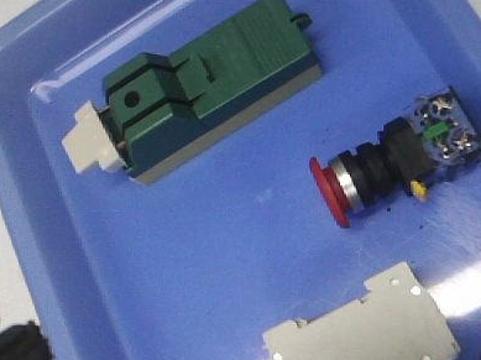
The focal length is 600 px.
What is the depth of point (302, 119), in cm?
33.1
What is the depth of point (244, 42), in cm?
31.6
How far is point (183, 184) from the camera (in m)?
0.344
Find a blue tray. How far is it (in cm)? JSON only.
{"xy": [160, 281], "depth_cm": 33.7}
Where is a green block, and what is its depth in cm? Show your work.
Pixel: (173, 104)
Edges: (113, 138), (309, 18)
Span in the image = sqrt((309 - 113)^2 + (138 - 18)^2) = 230 px
Actual span ≈ 12.0 cm
Depth = focal length * actual span / span in the image = 600 * 12.0 / 230 = 31.3 cm
